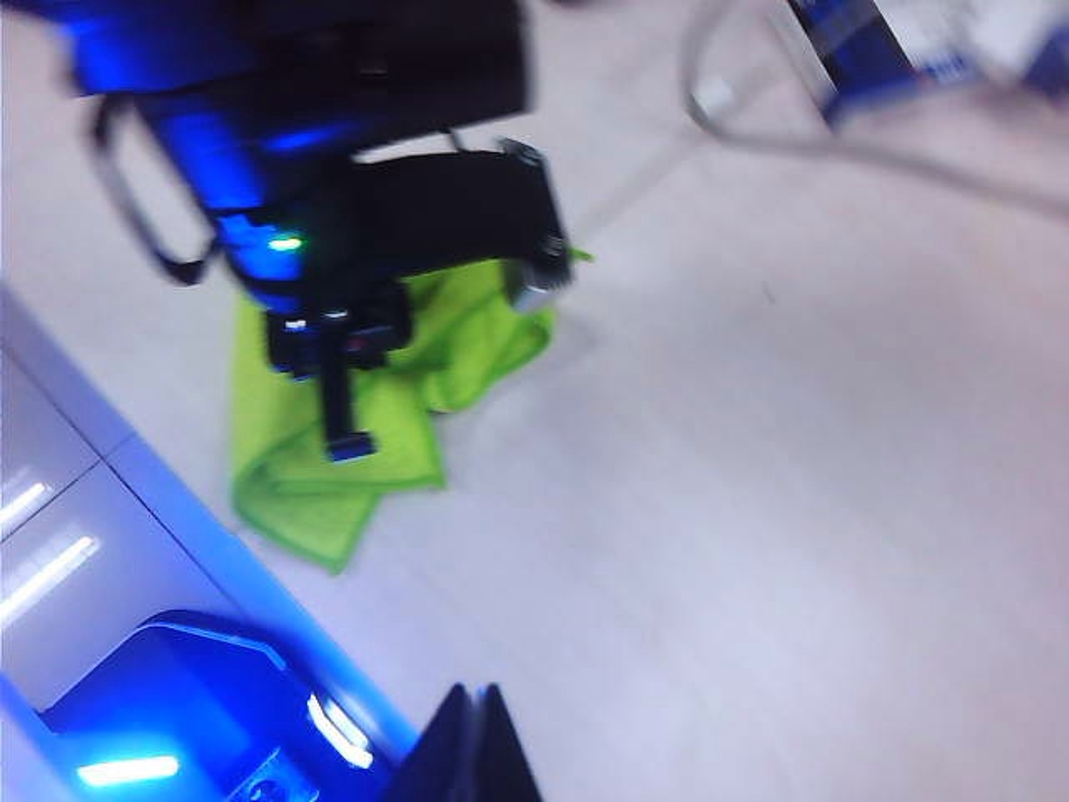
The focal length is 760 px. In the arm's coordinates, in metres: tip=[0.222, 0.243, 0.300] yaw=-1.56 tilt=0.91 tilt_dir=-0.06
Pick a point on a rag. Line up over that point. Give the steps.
Rag: at (309, 477)
Going straight down, the gripper lands at: (477, 685)
Offset right in the picture ≈ -0.083 m
Offset up in the picture ≈ 0.091 m
Picture right, in the arm's axes = (cos(yaw), sin(yaw)) = (cos(-1.56), sin(-1.56)) = (0.011, -1.000)
Picture up, in the arm's axes = (-sin(yaw), cos(yaw)) = (1.000, 0.011)
Move = offset right × picture right + offset up × picture up = -0.083 × (0.011, -1.000) + 0.091 × (1.000, 0.011) = (0.090, 0.084) m
Goal = tip + move = (0.222, 0.243) + (0.090, 0.084) = (0.312, 0.327) m
Distance to move = √(0.090² + 0.084²) = 0.123 m
Lined up to begin with (within 0.02 m)? 0.123 ≥ 0.02, so no
